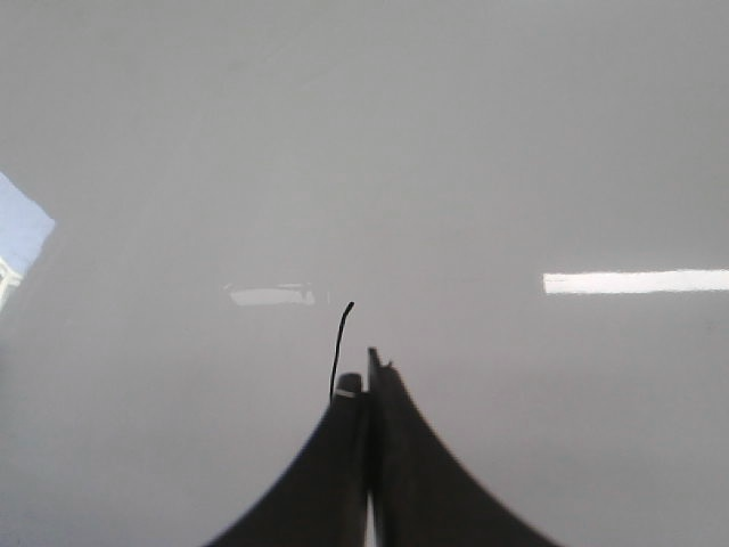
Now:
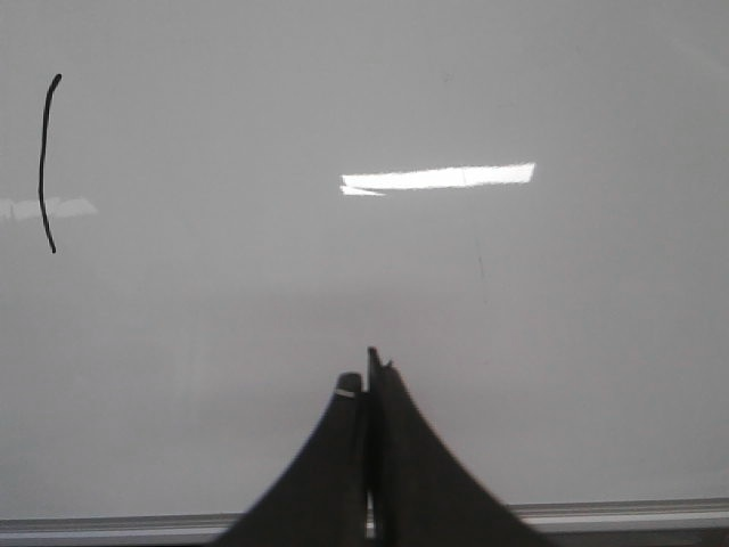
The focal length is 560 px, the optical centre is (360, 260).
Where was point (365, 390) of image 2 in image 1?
on the gripper
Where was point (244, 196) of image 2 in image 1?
[500, 418]
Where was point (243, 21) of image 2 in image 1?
[506, 265]
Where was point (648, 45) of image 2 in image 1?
out of view
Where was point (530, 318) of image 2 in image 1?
out of view
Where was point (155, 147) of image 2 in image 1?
[424, 366]
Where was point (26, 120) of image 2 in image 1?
[324, 335]
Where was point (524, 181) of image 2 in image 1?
out of view
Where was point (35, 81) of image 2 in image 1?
[334, 305]
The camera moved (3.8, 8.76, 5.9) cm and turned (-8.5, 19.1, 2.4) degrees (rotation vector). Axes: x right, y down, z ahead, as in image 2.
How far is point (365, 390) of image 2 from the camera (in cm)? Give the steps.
Match in image 1: it moves with the camera, so can't triangulate
Depth ≈ 10.6 cm
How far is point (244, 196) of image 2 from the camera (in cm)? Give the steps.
Match in image 1: (500, 418)
Lens distortion: small
Without the rotation = (500, 418) rotated by (8.5, -19.1, -2.4) degrees = (313, 326)
Parallax in y = 326 − 196 = 130 px
Pixels from centre = 326 − 260 = 66 px
Depth = (focal length × move down − pixels from centre × move ahead) / parallax = (560 × 8.76 − 66 × 5.9) / 130 = (4905.6 − 389.4) / 130 = 4516.2 / 130 = 34.7 cm
